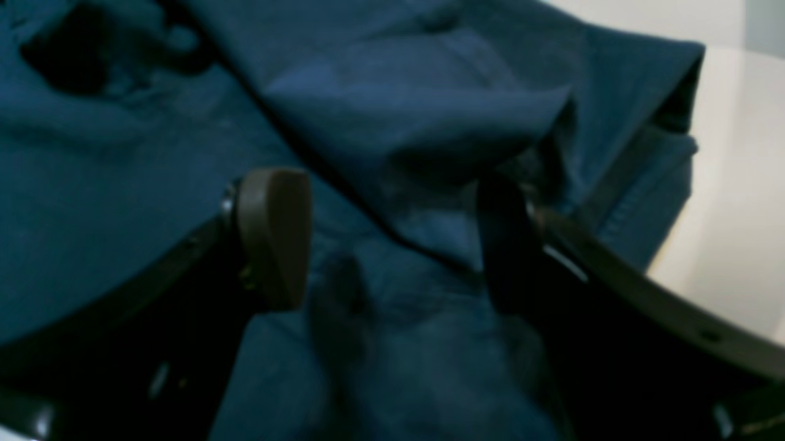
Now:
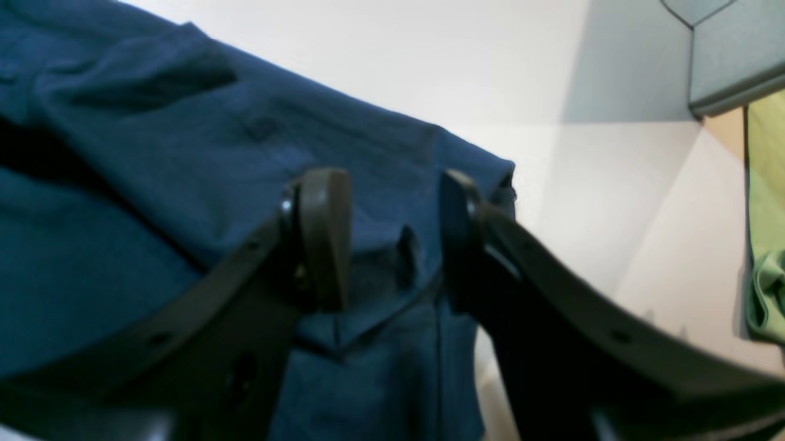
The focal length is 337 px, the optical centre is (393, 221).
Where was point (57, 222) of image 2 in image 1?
[120, 164]
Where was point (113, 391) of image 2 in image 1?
on the gripper
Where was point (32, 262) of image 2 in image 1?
[95, 209]
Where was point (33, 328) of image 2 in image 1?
[97, 284]
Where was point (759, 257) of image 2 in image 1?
out of view
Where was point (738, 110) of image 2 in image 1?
out of view
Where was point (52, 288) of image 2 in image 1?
[116, 240]
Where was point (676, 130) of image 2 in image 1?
out of view
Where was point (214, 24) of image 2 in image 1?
out of view
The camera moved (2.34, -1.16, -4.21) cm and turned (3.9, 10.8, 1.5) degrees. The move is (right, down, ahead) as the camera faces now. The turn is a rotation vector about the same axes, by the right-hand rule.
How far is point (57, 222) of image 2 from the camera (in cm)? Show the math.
Match in image 1: (120, 164)
Lens distortion: small
Corrected for the turn = (120, 164) rotated by (-3.9, -10.8, -1.5) degrees = (-4, 188)
Parallax in x = -4 − 57 = -61 px
Pixels from centre = -4 − 393 = -397 px
Depth = (focal length × move right − pixels from centre × move ahead) / parallax = (337 × 2.34 − (-397) × (-4.21)) / (-61) = (788.58 − 1671.37) / (-61) = -882.79 / (-61) = 14.5 cm
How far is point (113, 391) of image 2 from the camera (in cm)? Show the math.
Match in image 1: it moves with the camera, so can't triangulate
Depth by eye ≈ 4.4 cm
